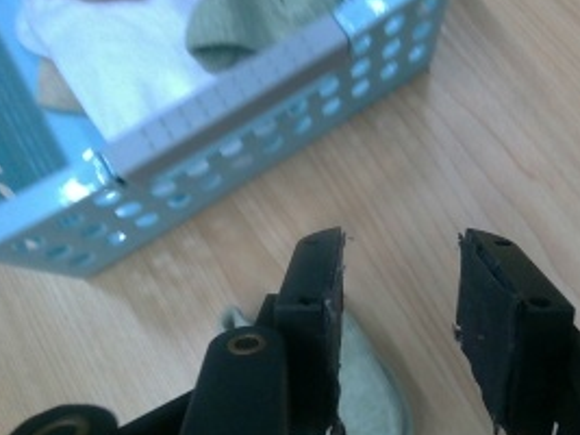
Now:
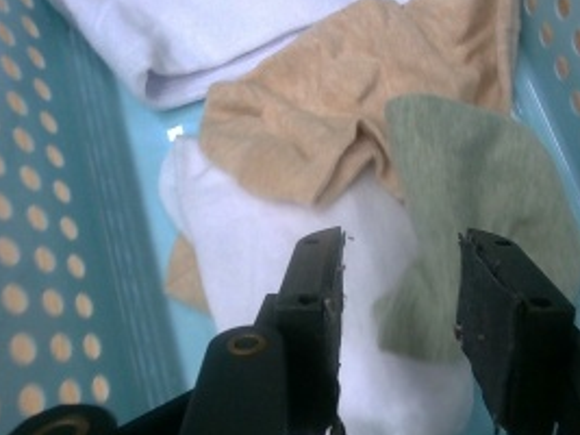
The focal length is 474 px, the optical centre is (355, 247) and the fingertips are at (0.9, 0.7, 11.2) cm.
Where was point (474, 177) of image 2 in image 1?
out of view
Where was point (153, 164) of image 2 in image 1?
[3, 9]
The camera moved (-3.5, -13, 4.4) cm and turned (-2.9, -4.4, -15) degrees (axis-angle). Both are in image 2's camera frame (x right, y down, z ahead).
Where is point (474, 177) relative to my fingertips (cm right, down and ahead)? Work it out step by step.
Same point in image 1: out of view, so can't triangulate
Depth by eye: about 14.3 cm
Right of the camera = (x - centre x) * depth / focal length = (474 - 355) * 14.3 / 474 = 3.6 cm
Down from the camera = (y - centre y) * depth / focal length = (177 - 247) * 14.3 / 474 = -2.1 cm
From the fingertips = (right, down, depth) - fingertips = (3.6, -2.1, 14.3) - (0.9, 0.7, 11.2) = (2.7, -2.8, 3.1) cm
Between the fingers? no
